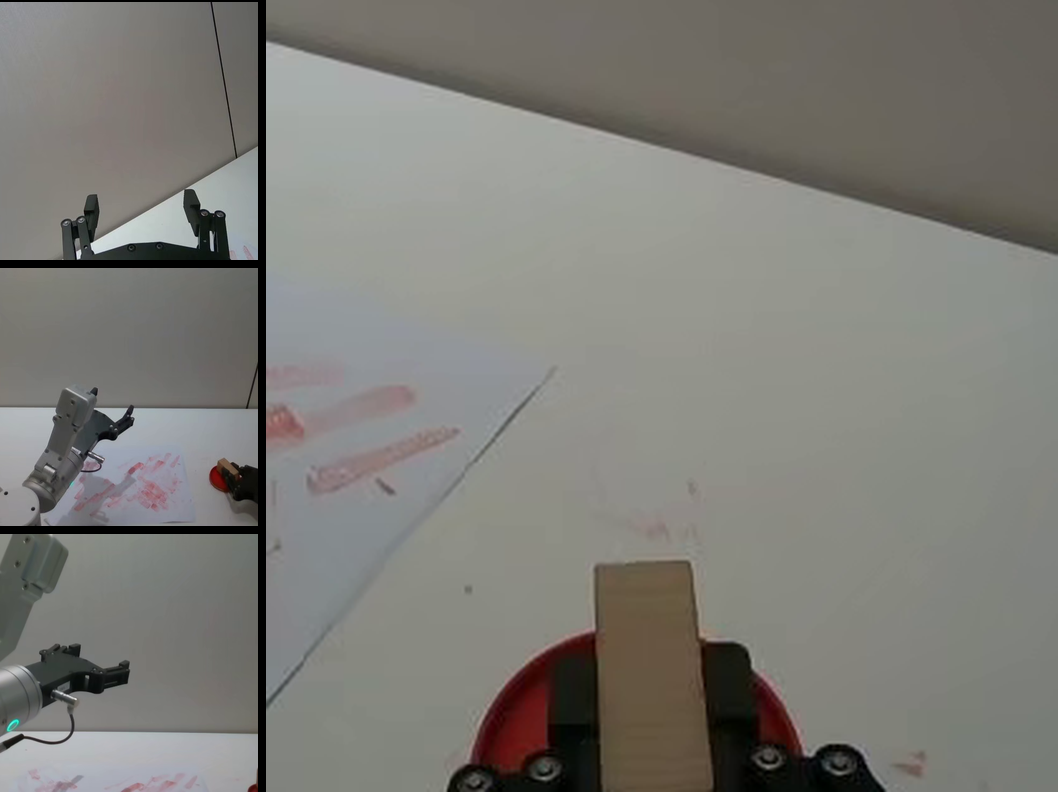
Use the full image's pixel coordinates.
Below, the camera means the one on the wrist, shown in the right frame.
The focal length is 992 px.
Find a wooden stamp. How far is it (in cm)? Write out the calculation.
Position in the image: (649, 712)
Endpoints: (596, 720), (707, 714)
Span in the image = sqrt((707 - 596)**2 + (720 - 714)**2) = 111 px
Physical span ~ 1.7 cm
Distance = focal length * physical span / span in the image = 992 * 1.7 / 111 = 15.2 cm
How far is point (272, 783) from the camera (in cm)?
19.6
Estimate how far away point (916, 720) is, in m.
0.21
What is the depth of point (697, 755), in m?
0.15
